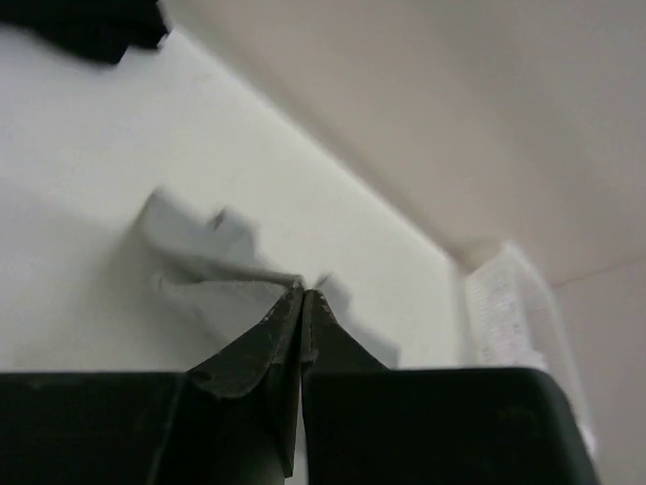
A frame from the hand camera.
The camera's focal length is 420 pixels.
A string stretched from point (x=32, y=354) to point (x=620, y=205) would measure 87.4 cm.
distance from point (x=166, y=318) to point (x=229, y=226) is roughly 12.8 cm
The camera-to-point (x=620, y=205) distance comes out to 74.8 cm.
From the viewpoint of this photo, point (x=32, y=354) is 27.3 cm away.
